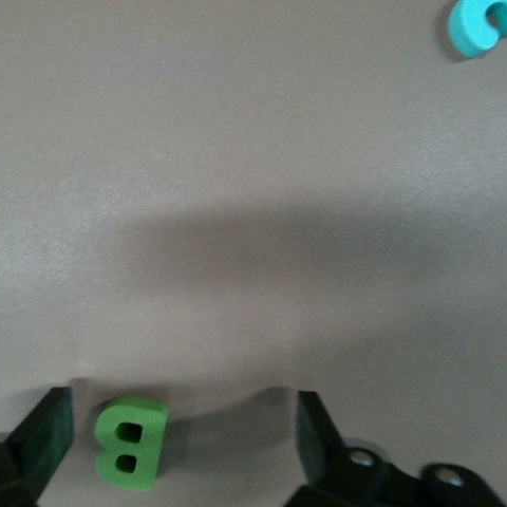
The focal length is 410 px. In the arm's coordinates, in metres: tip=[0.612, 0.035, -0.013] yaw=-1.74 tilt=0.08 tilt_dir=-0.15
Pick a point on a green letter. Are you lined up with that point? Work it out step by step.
Green letter: at (130, 425)
Going straight down, the gripper lands at: (184, 412)
Error right in the image ≈ -0.019 m
Error up in the image ≈ 0.001 m
Image right, in the arm's axes = (cos(yaw), sin(yaw)) = (cos(-1.74), sin(-1.74)) = (-0.168, -0.986)
Image up, in the arm's axes = (-sin(yaw), cos(yaw)) = (0.986, -0.168)
Move = error right * image right + error up * image up = -0.019 * (-0.168, -0.986) + 0.001 * (0.986, -0.168) = (0.004, 0.019) m
Target = tip + move = (0.612, 0.035) + (0.004, 0.019) = (0.616, 0.054) m
Distance to move = sqrt(0.004^2 + 0.019^2) = 0.019 m
Lined up (within 0.02 m)? 0.019 < 0.02, so yes
